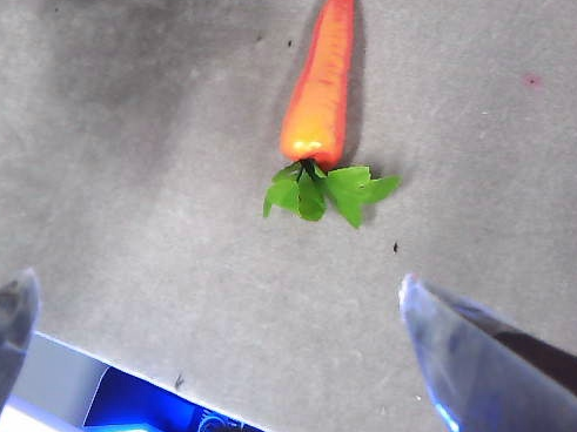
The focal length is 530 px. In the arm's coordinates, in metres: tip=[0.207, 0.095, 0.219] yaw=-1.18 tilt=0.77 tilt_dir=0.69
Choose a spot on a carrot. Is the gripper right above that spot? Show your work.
Carrot: at (315, 117)
Where the gripper would land: (317, 346)
Gap right in the image ~ 0.010 m
Gap up in the image ~ 0.133 m
Image right, in the arm's axes = (cos(yaw), sin(yaw)) = (cos(-1.18), sin(-1.18)) = (0.381, -0.925)
Image up, in the arm's axes = (-sin(yaw), cos(yaw)) = (0.925, 0.381)
Move = gap right * image right + gap up * image up = 0.010 * (0.381, -0.925) + 0.133 * (0.925, 0.381) = (0.127, 0.041) m
Goal = tip + move = (0.207, 0.095) + (0.127, 0.041) = (0.334, 0.136) m
Length of the move = sqrt(0.127**2 + 0.041**2) = 0.133 m
Lined up (within 0.02 m)? 0.133 >= 0.02, so no
